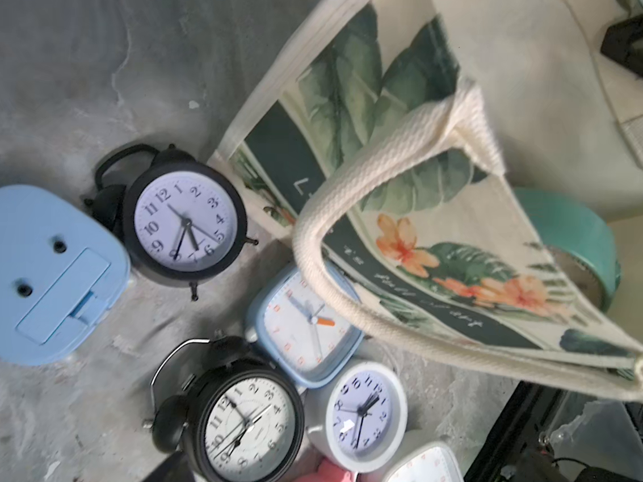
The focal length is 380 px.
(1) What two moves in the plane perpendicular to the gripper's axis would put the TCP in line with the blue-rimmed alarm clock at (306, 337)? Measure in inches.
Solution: 1.6 inches to the left, 5.0 inches down
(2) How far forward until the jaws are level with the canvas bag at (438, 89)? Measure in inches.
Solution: 3.2 inches
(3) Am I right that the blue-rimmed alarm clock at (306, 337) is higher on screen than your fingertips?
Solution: yes
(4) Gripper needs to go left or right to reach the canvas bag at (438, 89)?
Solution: right
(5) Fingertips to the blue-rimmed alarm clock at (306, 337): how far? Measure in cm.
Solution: 24.2 centimeters
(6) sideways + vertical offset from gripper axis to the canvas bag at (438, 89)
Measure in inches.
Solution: 1.2 inches to the right, 2.9 inches up
